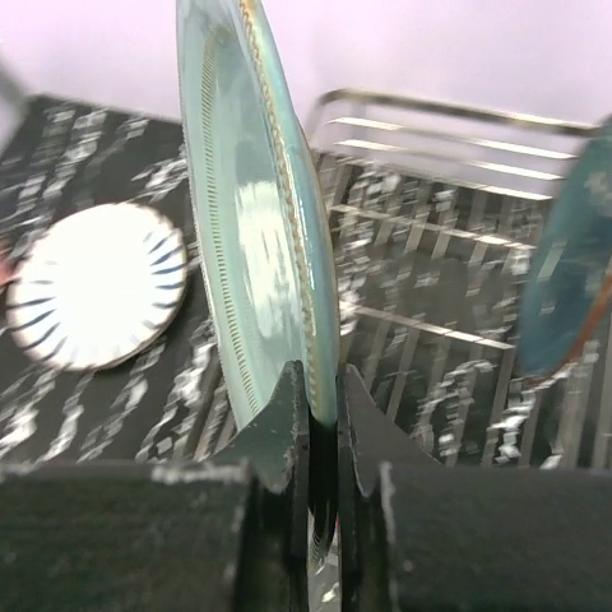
Carrying the teal plate at [587, 287] to the dish rack at [436, 188] means a horizontal move to the left in the frame.
In this picture, the striped plate at [97, 290] is positioned, with respect to the dish rack at [436, 188], to the left.
Toward the striped plate at [97, 290], the dish rack at [436, 188] must move in the image in this vertical direction: down.
